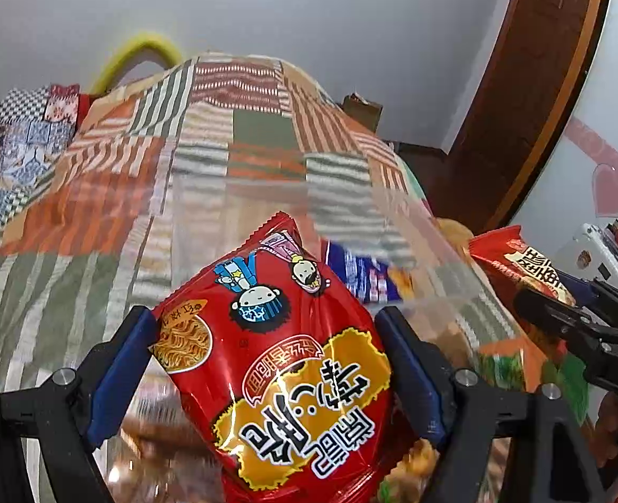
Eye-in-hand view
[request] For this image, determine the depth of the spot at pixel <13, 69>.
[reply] I'd say 858 mm.
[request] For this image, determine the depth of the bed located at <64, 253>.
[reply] I'd say 250 mm.
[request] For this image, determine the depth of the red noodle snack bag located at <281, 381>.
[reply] I'd say 92 mm.
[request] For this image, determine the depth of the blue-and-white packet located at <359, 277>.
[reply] I'd say 283 mm.
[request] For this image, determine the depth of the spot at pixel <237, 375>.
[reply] I'd say 91 mm.
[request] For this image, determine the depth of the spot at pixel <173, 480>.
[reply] I'd say 156 mm.
